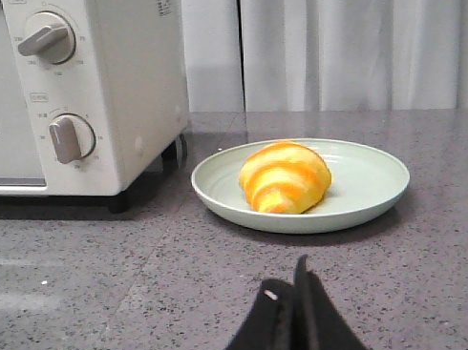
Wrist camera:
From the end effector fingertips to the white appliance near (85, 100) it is 0.301 m.
